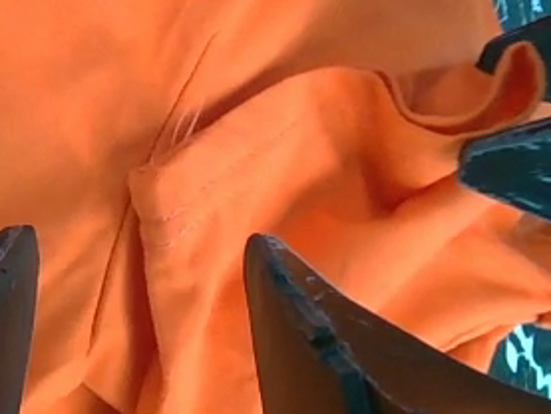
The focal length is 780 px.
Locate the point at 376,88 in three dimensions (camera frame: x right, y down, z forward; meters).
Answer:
(0.027, -0.033, 0.218)

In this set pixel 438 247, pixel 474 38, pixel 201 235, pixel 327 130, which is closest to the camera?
pixel 201 235

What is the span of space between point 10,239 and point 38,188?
38mm

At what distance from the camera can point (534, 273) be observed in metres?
0.274

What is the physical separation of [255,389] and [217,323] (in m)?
0.022

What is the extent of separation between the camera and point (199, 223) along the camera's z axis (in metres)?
0.183

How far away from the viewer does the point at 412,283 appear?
249 mm

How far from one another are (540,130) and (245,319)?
8.4 cm

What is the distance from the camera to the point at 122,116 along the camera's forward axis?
0.178m

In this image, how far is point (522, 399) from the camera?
0.258ft

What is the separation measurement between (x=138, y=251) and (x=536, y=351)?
23.1 centimetres

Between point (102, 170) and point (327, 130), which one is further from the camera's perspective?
point (327, 130)

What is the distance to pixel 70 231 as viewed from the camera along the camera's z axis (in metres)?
0.172

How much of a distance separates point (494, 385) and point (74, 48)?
0.117 meters

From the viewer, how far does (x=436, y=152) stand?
21.8 cm

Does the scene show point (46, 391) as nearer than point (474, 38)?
Yes

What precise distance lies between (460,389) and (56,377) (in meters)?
0.113

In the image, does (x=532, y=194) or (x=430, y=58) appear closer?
(x=532, y=194)

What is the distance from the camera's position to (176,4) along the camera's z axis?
0.184m

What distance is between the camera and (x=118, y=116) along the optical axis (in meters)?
0.177

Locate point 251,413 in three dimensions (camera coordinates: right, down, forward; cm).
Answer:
(-0.7, 5.3, 20.6)

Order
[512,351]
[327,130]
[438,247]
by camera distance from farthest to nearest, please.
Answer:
[512,351]
[438,247]
[327,130]

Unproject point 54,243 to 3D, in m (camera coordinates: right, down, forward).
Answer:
(-0.049, 0.008, 0.169)
